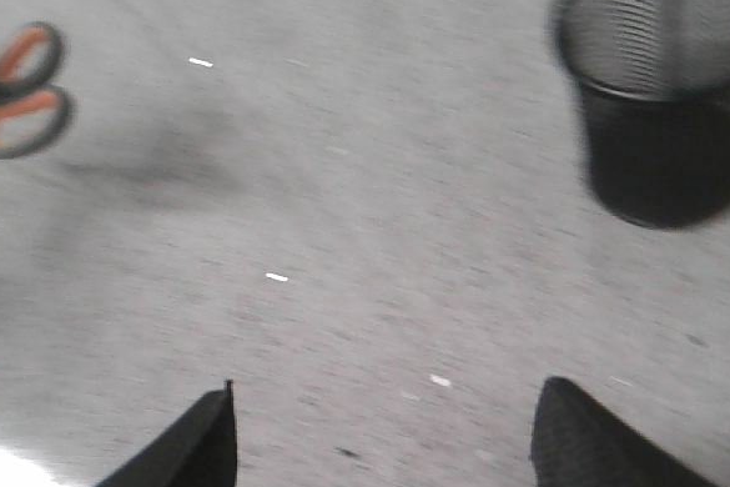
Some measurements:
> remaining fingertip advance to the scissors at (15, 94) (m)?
0.270 m.
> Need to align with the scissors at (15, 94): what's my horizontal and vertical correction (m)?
0.210 m left and 0.037 m up should do it.
